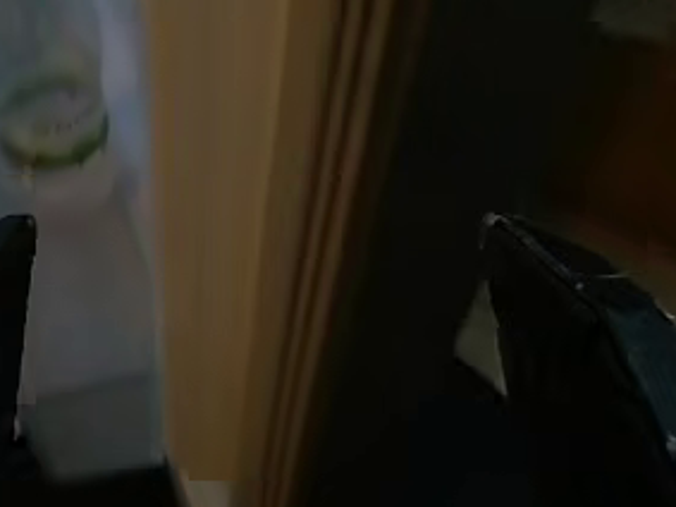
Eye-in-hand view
whether the surface at <631, 144> is farther from the viewer than the surface at <612, 405>
Answer:
yes
For the log: distance between the surface at <631, 144> and the surface at <555, 333>? Roughly is fine.
Answer:
roughly 79 centimeters
How far is the surface at <526, 343> from where the picture was taken? Roughly is fine.
Answer:
roughly 10 centimeters
